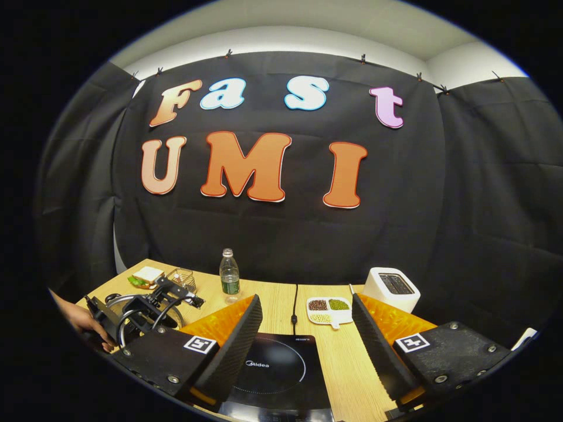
camera depth of the cooktop = 27.3 cm.
